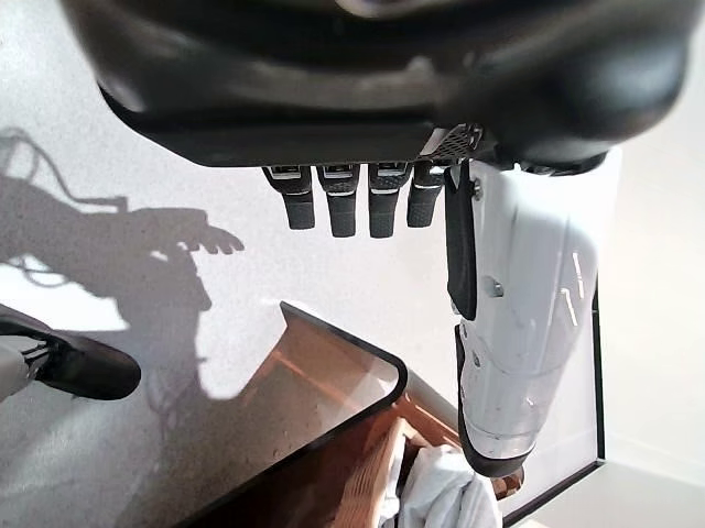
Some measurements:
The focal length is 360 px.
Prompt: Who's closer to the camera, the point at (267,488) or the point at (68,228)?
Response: point at (267,488)

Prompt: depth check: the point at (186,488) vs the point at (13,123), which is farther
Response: point at (186,488)

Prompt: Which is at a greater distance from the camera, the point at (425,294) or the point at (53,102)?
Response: point at (425,294)

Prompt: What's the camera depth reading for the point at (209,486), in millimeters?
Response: 544

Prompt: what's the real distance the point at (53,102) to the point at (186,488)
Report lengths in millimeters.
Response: 564

